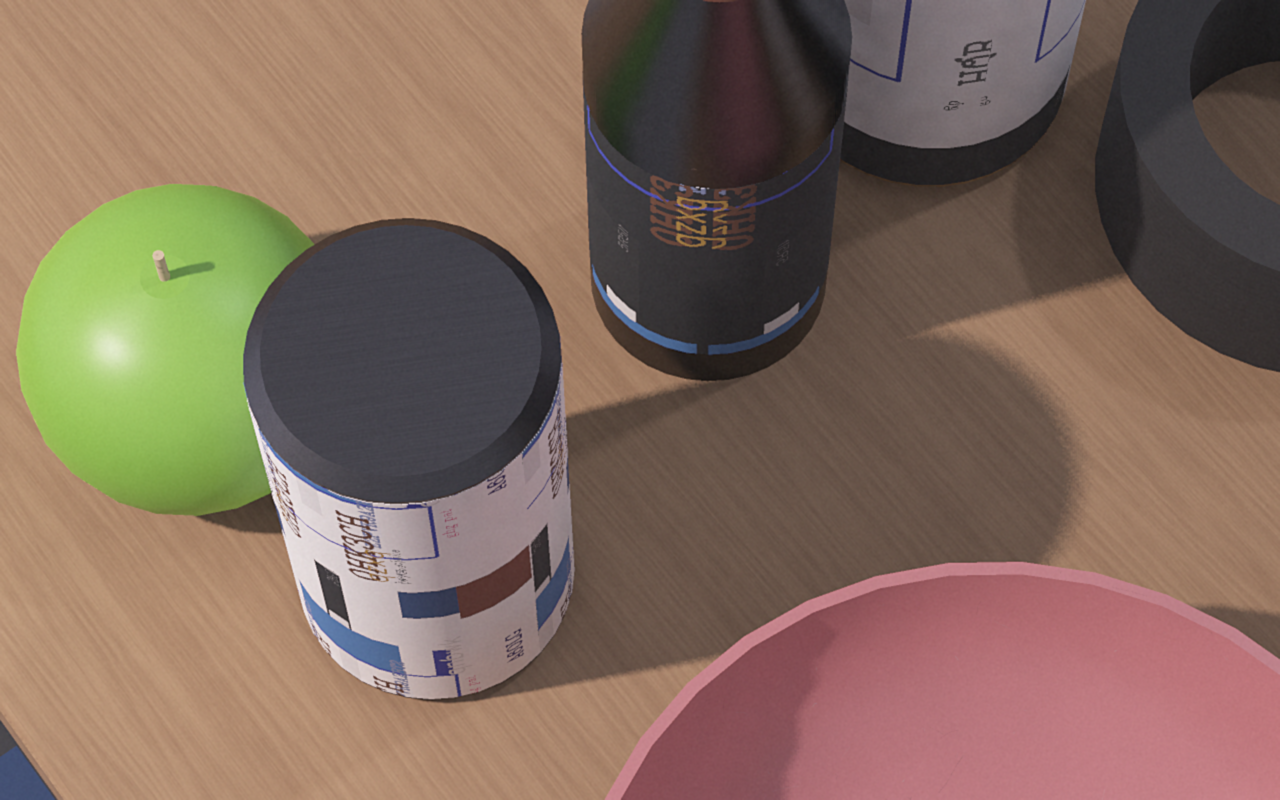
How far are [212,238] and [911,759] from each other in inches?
7.88

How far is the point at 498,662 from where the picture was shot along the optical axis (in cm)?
71.6

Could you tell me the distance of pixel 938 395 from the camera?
0.765m

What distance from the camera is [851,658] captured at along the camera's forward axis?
0.701m

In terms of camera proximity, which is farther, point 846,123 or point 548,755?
point 846,123

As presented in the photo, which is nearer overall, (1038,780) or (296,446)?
(296,446)

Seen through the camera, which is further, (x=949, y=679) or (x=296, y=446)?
(x=949, y=679)

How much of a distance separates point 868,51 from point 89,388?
0.201 meters

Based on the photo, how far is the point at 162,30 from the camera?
813mm

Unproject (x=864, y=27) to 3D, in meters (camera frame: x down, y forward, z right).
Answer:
(-0.088, 0.731, 0.053)

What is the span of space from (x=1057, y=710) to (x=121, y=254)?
9.38 inches

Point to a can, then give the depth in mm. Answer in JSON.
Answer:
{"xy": [416, 453], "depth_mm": 624}

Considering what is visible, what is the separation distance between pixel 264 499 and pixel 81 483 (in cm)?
4.5

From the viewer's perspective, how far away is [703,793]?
0.693 m

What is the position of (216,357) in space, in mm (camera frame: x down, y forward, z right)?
(-10, 695, -95)

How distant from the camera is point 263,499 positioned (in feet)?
2.473

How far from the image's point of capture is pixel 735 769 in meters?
0.697

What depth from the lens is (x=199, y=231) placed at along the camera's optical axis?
2.315 ft
